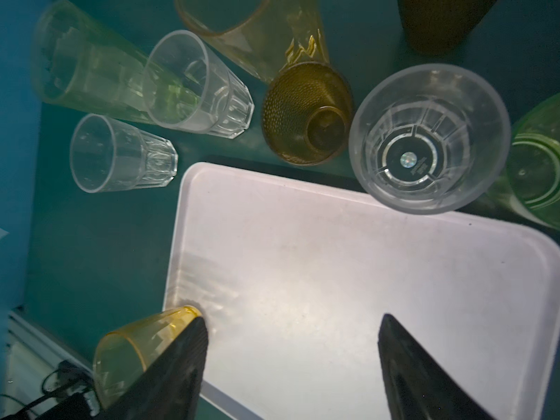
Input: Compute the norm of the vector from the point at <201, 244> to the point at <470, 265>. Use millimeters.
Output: Around 292 millimeters.
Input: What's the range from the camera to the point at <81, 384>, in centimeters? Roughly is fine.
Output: I'd estimate 41 centimeters.
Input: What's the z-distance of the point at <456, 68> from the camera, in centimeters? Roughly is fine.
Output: 13 centimeters or so.
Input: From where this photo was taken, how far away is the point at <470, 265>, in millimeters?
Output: Roughly 197 millimeters.
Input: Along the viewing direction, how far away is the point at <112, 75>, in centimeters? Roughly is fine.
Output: Approximately 21 centimeters.
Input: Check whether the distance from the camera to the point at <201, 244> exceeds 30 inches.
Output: no
